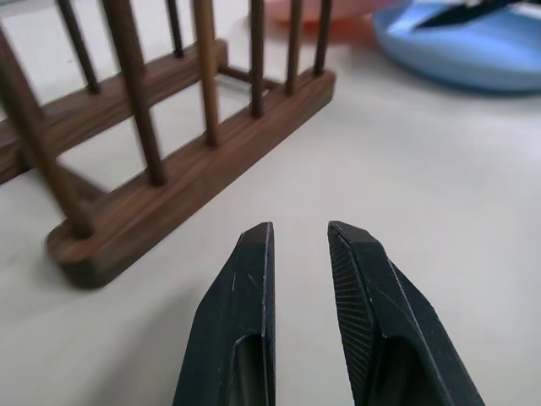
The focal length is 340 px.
From where the camera is, is the spot at pixel (334, 257) the more distant one compared to the spot at pixel (158, 190)? -> No.
Give the depth of the spot at pixel (368, 252) relative to the camera. Answer in centimetres. -> 7.5
Guess how far the spot at pixel (304, 91) is from the lens. Answer in centimetres. -> 22.1
